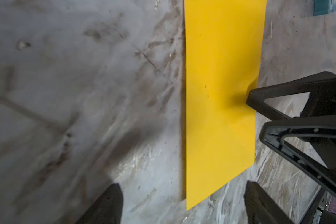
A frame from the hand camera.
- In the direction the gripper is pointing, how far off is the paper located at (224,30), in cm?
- Approx. 8.8 cm
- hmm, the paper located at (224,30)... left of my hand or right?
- Right
